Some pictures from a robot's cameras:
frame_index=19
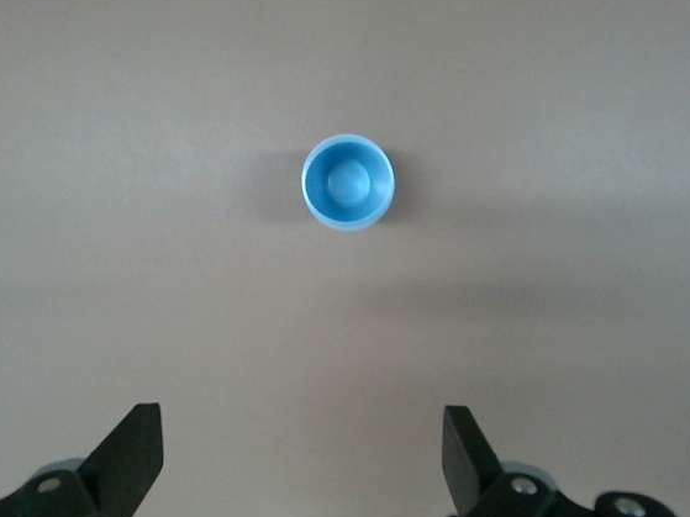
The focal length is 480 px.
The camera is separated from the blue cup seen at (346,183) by 50.7 cm.
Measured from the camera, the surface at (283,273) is 52.3 cm away.
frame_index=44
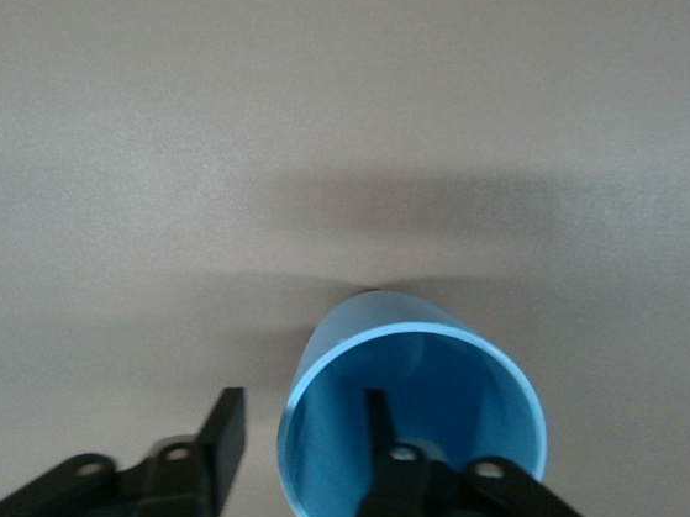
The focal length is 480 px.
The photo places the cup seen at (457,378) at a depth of 19.7 cm.
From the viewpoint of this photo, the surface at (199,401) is 24.0 cm away.
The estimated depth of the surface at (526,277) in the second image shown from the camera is 24.0 cm.
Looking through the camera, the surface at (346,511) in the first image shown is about 56.5 cm away.
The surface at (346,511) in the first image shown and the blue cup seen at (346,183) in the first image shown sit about 38.3 cm from each other.
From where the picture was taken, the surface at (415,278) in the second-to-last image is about 52.5 cm away.
